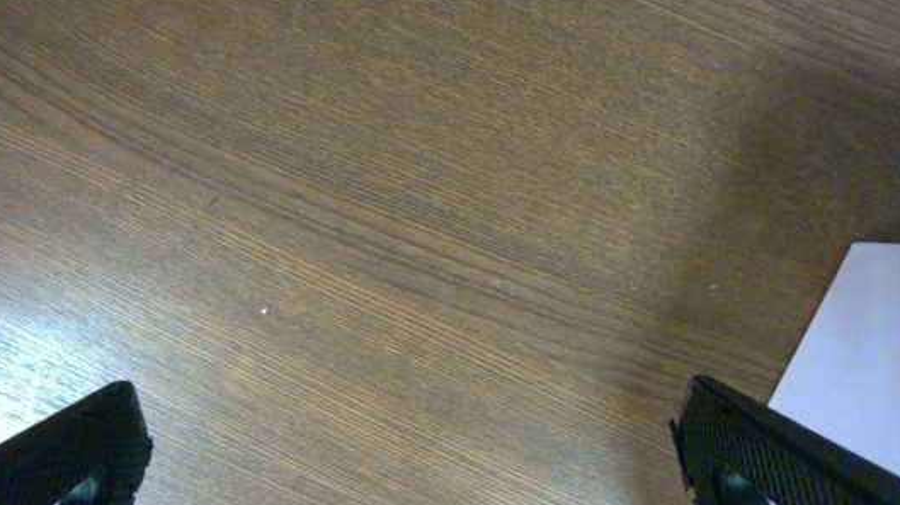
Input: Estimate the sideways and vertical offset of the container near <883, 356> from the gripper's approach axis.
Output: right by 18cm, then down by 7cm
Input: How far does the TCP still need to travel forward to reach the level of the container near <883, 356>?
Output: about 9cm
